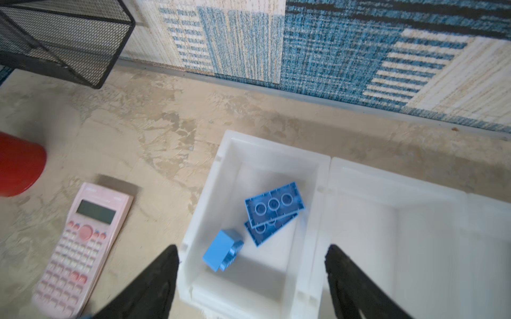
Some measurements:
If the camera were pointing due south, would the pink calculator be west or east of the blue brick @ 277,203? east
After the pink calculator and the blue brick @ 277,203 trade places, the pink calculator ends up on which side of where it started in the image, right or left? right
